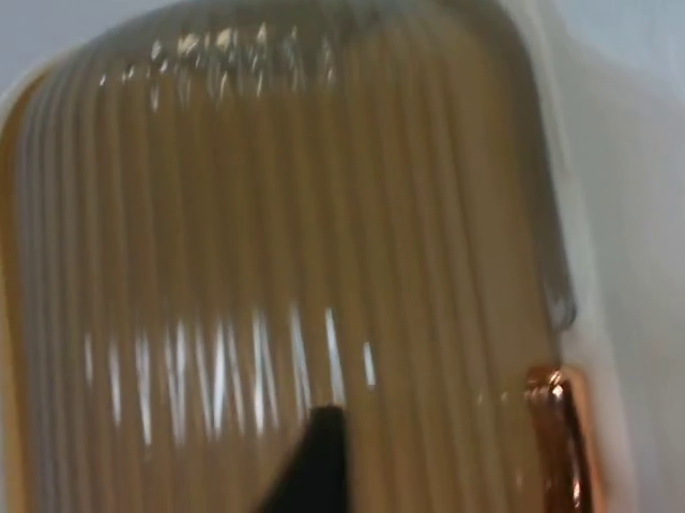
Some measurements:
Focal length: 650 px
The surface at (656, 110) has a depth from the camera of 27.3 cm.
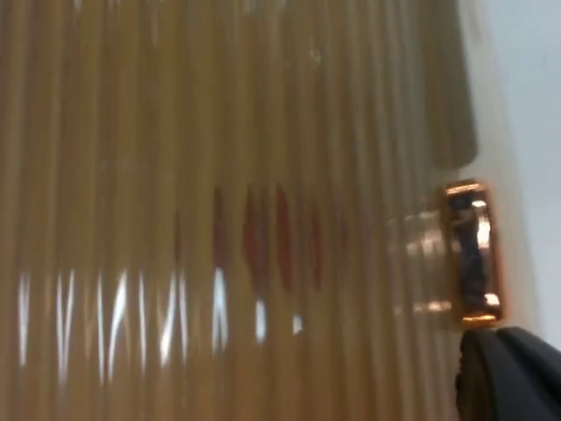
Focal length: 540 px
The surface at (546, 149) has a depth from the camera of 29.1 cm.
